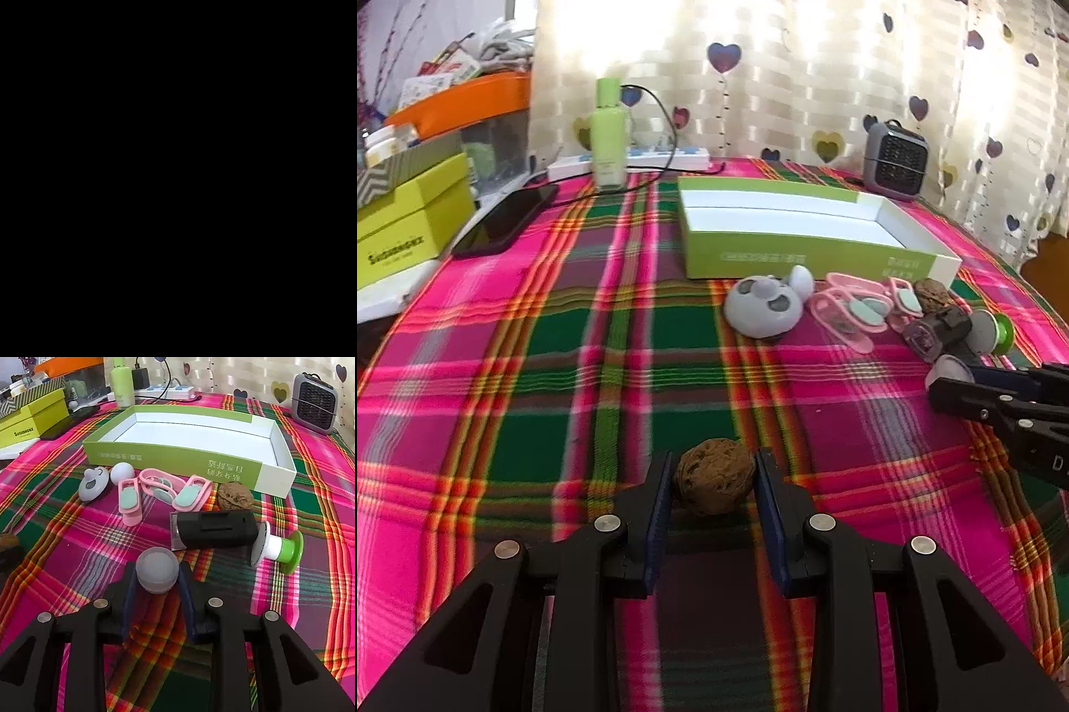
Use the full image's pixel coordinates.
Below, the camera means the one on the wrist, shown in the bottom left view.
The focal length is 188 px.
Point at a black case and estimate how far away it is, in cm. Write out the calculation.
Pixel: (212, 529)
Edges: (213, 511), (214, 548)
Size in the image = √((214 − 213)² + (548 − 511)²) = 37 px
Physical size ≈ 2.7 cm
Distance = focal length × physical size / size in the image = 188 × 2.7 / 37 = 13.7 cm
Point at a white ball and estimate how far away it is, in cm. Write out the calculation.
Pixel: (122, 473)
Edges: (110, 478), (133, 467)
Size in the image = √((133 − 110)² + (478 − 467)²) = 25 px
Physical size ≈ 2.5 cm
Distance = focal length × physical size / size in the image = 188 × 2.5 / 25 = 18.8 cm
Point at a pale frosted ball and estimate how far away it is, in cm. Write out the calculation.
Pixel: (157, 569)
Edges: (157, 546), (157, 594)
Size in the image = 594 − 546 = 48 px
Physical size ≈ 3.1 cm
Distance = focal length × physical size / size in the image = 188 × 3.1 / 48 = 12.1 cm
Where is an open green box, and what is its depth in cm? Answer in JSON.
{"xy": [172, 459], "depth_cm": 18.1}
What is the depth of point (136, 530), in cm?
15.7
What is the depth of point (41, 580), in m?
0.133
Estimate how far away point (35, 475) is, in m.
0.248
